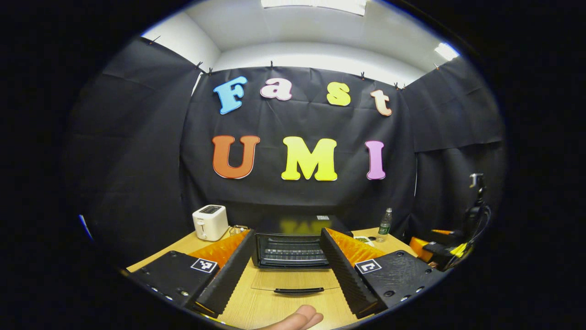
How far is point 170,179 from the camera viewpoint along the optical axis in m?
0.645

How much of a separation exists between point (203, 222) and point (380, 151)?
109.5cm

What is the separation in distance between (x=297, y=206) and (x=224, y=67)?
1436 mm

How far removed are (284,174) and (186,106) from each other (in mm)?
853

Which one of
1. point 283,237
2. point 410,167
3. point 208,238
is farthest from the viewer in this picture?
point 410,167

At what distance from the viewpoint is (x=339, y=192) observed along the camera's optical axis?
81.9 cm

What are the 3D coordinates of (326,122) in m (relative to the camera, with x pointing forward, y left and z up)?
(0.879, -0.226, 0.329)

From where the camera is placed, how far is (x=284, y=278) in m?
0.362

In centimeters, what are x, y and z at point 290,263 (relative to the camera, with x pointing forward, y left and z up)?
(41.4, 0.2, -38.1)

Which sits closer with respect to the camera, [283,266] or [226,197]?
[283,266]

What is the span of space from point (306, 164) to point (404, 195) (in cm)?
80.3

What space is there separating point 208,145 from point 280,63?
95.1cm

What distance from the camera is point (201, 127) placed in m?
0.800

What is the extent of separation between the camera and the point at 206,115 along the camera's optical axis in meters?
0.816

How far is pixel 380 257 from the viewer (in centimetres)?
6.5

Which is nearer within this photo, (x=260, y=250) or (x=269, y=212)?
(x=260, y=250)

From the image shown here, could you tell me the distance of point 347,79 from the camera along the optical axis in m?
0.913

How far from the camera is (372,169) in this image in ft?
2.715

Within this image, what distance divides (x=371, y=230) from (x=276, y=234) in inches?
25.57

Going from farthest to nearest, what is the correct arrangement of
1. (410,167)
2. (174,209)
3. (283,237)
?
(410,167), (174,209), (283,237)

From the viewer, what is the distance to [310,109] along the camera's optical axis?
0.877m

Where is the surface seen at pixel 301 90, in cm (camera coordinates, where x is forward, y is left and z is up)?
(89.0, -7.3, 61.2)
